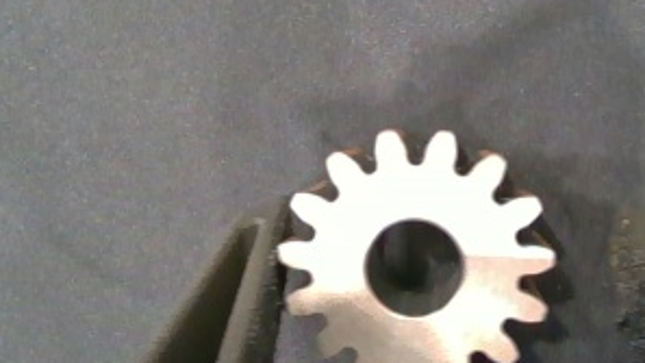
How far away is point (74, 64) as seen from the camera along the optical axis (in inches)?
5.54

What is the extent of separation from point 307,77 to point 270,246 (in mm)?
37

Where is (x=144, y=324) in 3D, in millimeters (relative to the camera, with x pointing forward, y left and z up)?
(142, 35, -29)

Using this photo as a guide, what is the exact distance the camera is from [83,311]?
0.14 meters

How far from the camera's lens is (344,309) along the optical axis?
105 millimetres

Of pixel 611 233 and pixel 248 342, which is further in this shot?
pixel 611 233

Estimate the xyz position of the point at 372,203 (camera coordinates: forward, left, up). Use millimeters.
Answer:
(104, -8, -3)

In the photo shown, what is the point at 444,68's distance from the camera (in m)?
0.13

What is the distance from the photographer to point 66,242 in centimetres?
14.4

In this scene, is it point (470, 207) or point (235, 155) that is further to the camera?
point (235, 155)

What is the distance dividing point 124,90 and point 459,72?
63 mm

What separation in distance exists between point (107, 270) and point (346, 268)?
6.0 cm

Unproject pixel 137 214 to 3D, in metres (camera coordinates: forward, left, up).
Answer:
(0.141, 0.035, -0.007)

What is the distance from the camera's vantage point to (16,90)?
0.469 feet

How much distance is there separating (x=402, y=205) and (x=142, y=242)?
0.199ft

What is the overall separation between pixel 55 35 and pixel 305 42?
4.8 cm

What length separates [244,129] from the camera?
5.36 inches

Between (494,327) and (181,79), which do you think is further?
(181,79)

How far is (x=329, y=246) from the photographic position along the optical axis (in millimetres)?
105

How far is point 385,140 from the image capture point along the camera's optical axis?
0.10 meters
